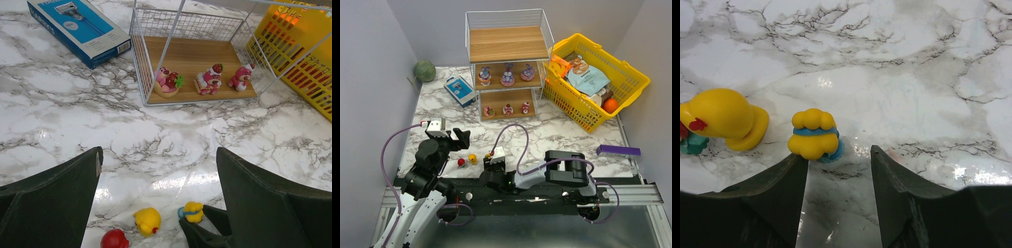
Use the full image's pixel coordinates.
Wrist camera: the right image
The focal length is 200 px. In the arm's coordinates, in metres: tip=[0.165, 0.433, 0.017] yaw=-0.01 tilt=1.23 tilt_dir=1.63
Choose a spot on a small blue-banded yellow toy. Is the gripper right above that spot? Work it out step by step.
Small blue-banded yellow toy: at (813, 140)
Where the gripper would land: (839, 151)
Error right in the picture ≈ -0.007 m
Error up in the picture ≈ 0.000 m
Picture right, in the arm's axes = (cos(yaw), sin(yaw)) = (cos(-0.01), sin(-0.01)) = (1.000, -0.010)
Picture up, in the arm's axes = (-sin(yaw), cos(yaw)) = (0.010, 1.000)
Move = error right * picture right + error up * picture up = -0.007 * (1.000, -0.010) + 0.000 * (0.010, 1.000) = (-0.007, 0.000) m
Target = tip + move = (0.165, 0.433) + (-0.007, 0.000) = (0.158, 0.433) m
Length of the move = sqrt((-0.007)^2 + 0.000^2) = 0.007 m
Lined up (within 0.02 m)? 0.007 < 0.02, so yes
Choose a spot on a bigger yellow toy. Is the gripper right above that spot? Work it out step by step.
Bigger yellow toy: at (724, 119)
Where the gripper would land: (839, 151)
Error right in the picture ≈ -0.066 m
Error up in the picture ≈ 0.016 m
Picture right, in the arm's axes = (cos(yaw), sin(yaw)) = (cos(-0.01), sin(-0.01)) = (1.000, -0.010)
Picture up, in the arm's axes = (-sin(yaw), cos(yaw)) = (0.010, 1.000)
Move = error right * picture right + error up * picture up = -0.066 * (1.000, -0.010) + 0.016 * (0.010, 1.000) = (-0.066, 0.017) m
Target = tip + move = (0.165, 0.433) + (-0.066, 0.017) = (0.099, 0.450) m
Length of the move = sqrt((-0.066)^2 + 0.017^2) = 0.068 m
Lined up (within 0.02 m)? 0.068 >= 0.02, so no
